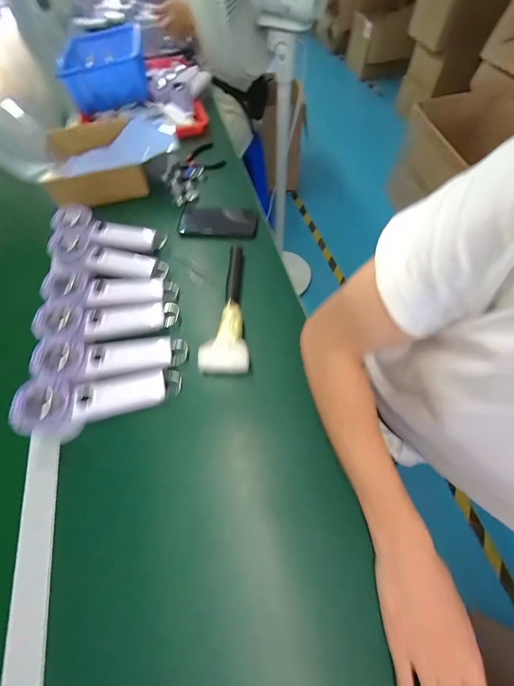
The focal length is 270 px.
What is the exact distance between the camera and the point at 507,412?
17.6cm

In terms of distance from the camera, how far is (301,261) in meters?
1.644

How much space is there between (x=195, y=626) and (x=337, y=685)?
24.8 cm

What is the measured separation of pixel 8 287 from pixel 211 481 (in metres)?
0.692

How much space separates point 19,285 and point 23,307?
0.172ft

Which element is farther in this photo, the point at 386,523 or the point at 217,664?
the point at 217,664

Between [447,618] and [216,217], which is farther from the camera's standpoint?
[216,217]

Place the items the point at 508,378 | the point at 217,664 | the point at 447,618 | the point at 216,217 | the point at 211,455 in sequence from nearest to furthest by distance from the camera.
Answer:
the point at 508,378, the point at 447,618, the point at 217,664, the point at 216,217, the point at 211,455

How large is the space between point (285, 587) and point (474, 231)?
698mm

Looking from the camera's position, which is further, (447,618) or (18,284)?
(18,284)

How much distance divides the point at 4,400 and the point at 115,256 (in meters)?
0.478

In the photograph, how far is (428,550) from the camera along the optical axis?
27.6 centimetres

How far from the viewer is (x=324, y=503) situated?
69.1 cm

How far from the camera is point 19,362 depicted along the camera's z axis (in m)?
0.676

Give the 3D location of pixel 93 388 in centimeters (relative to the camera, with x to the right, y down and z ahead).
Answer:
(-22.2, 6.2, 36.8)

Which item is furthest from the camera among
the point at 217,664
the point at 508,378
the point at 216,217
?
the point at 216,217

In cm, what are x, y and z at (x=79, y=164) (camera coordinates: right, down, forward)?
(-46.6, -46.5, 73.3)

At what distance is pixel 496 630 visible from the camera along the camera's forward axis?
596mm

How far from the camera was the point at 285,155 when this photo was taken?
3.564ft

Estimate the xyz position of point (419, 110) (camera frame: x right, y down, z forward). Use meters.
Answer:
(0.949, -1.353, 1.631)

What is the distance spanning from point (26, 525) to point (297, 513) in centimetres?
55.4

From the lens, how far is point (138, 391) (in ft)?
1.253

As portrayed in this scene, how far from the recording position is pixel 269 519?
0.662 m
